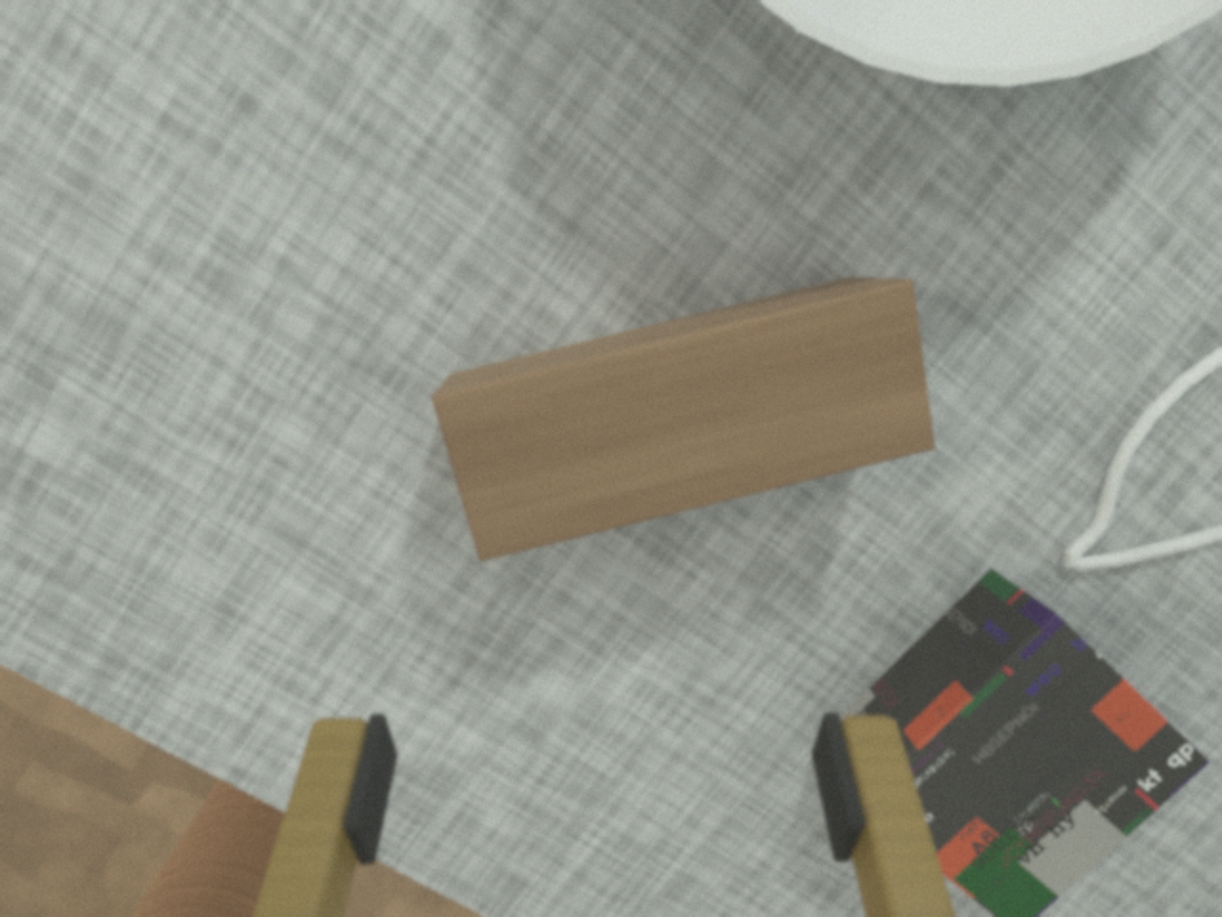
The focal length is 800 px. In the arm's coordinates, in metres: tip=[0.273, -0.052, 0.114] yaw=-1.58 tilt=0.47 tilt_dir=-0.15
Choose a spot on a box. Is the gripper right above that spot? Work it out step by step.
Box: at (1024, 747)
Going straight down, the gripper lands at: (576, 506)
Error right in the image ≈ 0.123 m
Error up in the image ≈ -0.063 m
Image right, in the arm's axes = (cos(yaw), sin(yaw)) = (cos(-1.58), sin(-1.58)) = (-0.009, -1.000)
Image up, in the arm's axes = (-sin(yaw), cos(yaw)) = (1.000, -0.009)
Move = error right × image right + error up × image up = 0.123 × (-0.009, -1.000) + (-0.063) × (1.000, -0.009) = (-0.064, -0.122) m
New position = tip + move = (0.273, -0.052) + (-0.064, -0.122) = (0.209, -0.174) m
Distance to move = √((-0.064)² + (-0.122)²) = 0.138 m
Lined up (within 0.02 m)? 0.138 ≥ 0.02, so no
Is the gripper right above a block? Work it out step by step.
Block: at (686, 413)
Going straight down, the gripper lands at: (576, 506)
Error right in the image ≈ 0.025 m
Error up in the image ≈ 0.034 m
Image right, in the arm's axes = (cos(yaw), sin(yaw)) = (cos(-1.58), sin(-1.58)) = (-0.009, -1.000)
Image up, in the arm's axes = (-sin(yaw), cos(yaw)) = (1.000, -0.009)
Move = error right × image right + error up × image up = 0.025 × (-0.009, -1.000) + 0.034 × (1.000, -0.009) = (0.034, -0.025) m
New position = tip + move = (0.273, -0.052) + (0.034, -0.025) = (0.307, -0.077) m
Distance to move = √(0.034² + (-0.025)²) = 0.042 m
Lined up (within 0.02 m)? 0.042 ≥ 0.02, so no
